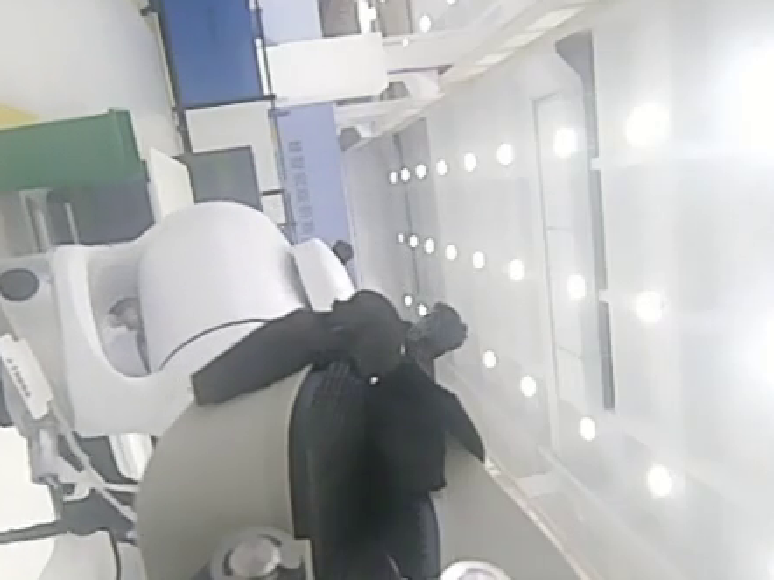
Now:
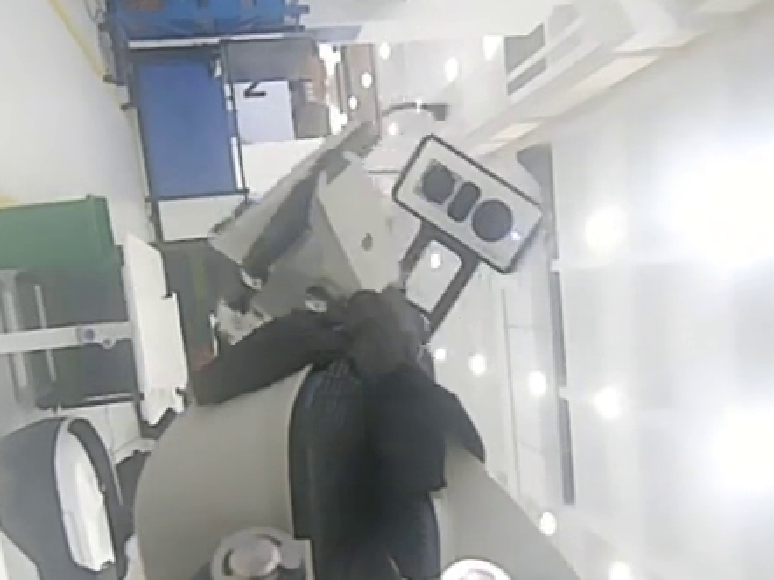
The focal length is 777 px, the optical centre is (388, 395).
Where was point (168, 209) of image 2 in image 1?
[195, 119]
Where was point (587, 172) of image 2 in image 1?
[631, 61]
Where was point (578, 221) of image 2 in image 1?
[620, 115]
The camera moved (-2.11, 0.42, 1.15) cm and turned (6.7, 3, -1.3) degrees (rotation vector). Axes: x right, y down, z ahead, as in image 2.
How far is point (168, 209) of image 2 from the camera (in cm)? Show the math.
Same point in image 1: (195, 119)
Lens distortion: small
Corrected for the turn = (195, 119) rotated by (-6.7, -3, 1.3) degrees = (164, 210)
Shift in x = 164 - 168 = -4 px, too small to triangulate
Depth by eye ≈ 583.5 cm
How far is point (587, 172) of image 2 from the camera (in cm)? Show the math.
Same point in image 1: (631, 61)
Lens distortion: small
Corrected for the turn = (631, 61) rotated by (-6.7, -3, 1.3) degrees = (584, 173)
Shift in x = 584 - 587 = -3 px, too small to triangulate
Depth by eye ≈ 573.0 cm
